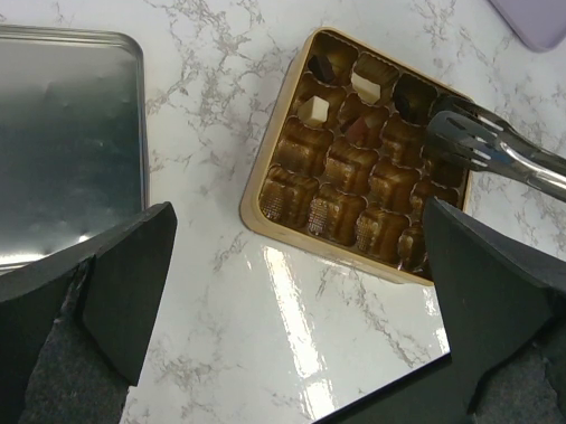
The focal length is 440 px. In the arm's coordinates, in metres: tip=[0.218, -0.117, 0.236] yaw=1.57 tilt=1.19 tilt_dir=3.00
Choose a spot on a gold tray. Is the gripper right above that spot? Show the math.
Gold tray: at (343, 200)
Spot straight below the gripper: (208, 256)
Offset right in the picture ~ 0.111 m
Offset up in the picture ~ 0.048 m
Picture right, in the arm's axes = (cos(yaw), sin(yaw)) = (cos(1.57), sin(1.57)) = (0.001, 1.000)
Picture up, in the arm's axes = (-sin(yaw), cos(yaw)) = (-1.000, 0.001)
Move = offset right * picture right + offset up * picture up = 0.111 * (0.001, 1.000) + 0.048 * (-1.000, 0.001) = (-0.048, 0.111) m
Target = tip + move = (0.218, -0.117) + (-0.048, 0.111) = (0.170, -0.006) m
Distance to move = sqrt((-0.048)**2 + 0.111**2) = 0.121 m
Lined up (within 0.02 m)? 0.121 >= 0.02, so no
